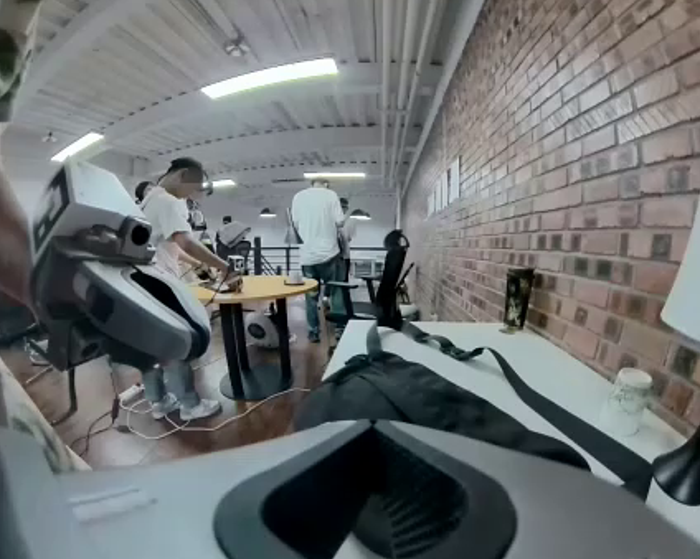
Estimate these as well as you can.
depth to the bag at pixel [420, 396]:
0.29 metres.
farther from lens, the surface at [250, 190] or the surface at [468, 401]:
The surface at [250, 190].
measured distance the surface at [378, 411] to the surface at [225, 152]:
5.27 metres.
